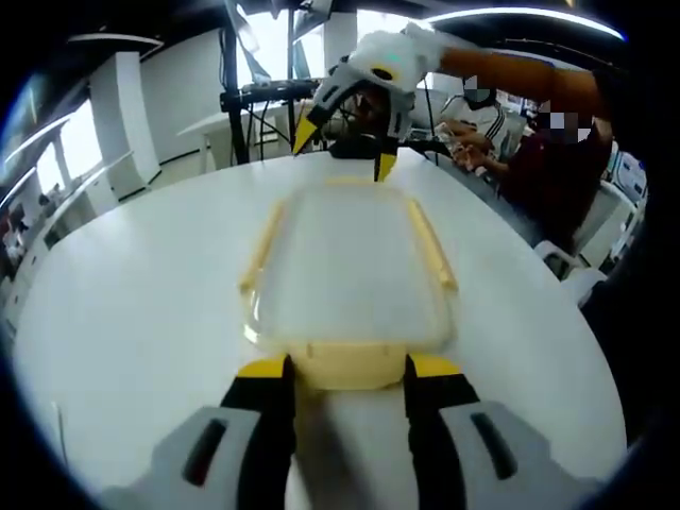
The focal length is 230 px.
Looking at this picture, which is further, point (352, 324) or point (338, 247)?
point (338, 247)

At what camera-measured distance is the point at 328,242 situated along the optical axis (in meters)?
0.20

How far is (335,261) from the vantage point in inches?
7.20

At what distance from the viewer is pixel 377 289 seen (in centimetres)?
16.2

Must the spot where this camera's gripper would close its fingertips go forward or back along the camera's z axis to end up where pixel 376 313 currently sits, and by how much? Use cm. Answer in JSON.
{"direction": "forward", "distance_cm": 2.3}

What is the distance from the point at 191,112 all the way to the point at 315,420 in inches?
192.99

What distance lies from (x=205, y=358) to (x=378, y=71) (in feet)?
0.95

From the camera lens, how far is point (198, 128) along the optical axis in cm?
130.9

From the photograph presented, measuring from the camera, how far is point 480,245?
196 millimetres

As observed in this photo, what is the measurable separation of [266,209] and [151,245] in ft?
0.54

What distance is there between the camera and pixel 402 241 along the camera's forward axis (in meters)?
0.20

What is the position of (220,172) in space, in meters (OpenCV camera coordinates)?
(-0.233, -0.153, 0.355)

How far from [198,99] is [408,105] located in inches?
185.59

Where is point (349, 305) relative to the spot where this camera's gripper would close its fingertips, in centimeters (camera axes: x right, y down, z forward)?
(0.6, -1.5, 2.8)

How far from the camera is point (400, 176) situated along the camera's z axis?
0.31 metres

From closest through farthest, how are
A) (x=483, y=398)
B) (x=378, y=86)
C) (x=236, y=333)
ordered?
(x=483, y=398) → (x=236, y=333) → (x=378, y=86)

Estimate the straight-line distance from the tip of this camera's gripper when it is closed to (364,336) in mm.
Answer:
19

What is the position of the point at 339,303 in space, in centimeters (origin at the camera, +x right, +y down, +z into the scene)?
(-0.3, 3.4, 15.4)

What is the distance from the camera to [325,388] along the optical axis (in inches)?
4.16

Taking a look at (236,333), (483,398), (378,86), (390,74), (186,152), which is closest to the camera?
(483,398)

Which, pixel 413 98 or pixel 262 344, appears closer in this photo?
pixel 262 344

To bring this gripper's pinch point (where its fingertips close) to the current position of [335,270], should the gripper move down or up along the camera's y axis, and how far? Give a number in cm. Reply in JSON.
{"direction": "up", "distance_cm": 3.8}

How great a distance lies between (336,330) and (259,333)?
0.05 metres

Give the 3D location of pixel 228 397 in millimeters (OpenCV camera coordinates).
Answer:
(-46, 58, 67)

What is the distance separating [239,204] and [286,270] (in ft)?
0.47

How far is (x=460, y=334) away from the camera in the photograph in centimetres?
13.2

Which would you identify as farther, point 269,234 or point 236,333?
point 269,234
